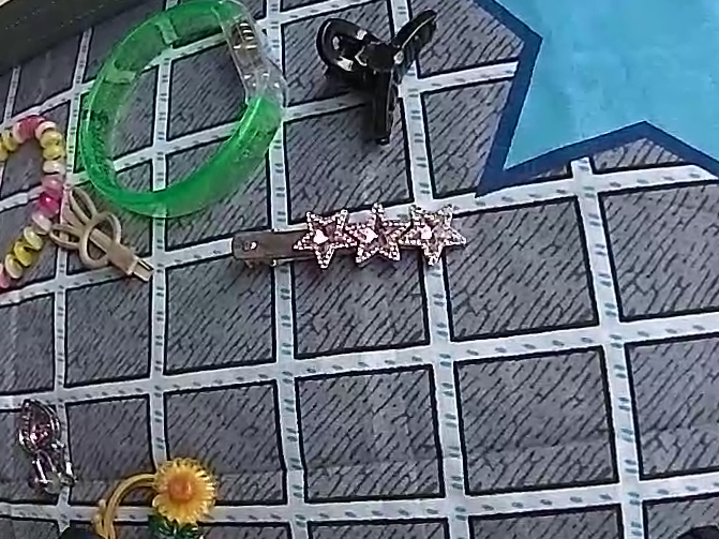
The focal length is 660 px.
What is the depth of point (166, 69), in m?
0.212
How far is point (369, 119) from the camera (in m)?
0.185
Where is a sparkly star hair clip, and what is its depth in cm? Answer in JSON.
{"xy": [427, 231], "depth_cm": 17.0}
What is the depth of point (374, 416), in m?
0.171
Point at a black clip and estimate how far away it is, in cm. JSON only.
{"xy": [367, 62], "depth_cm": 17.0}
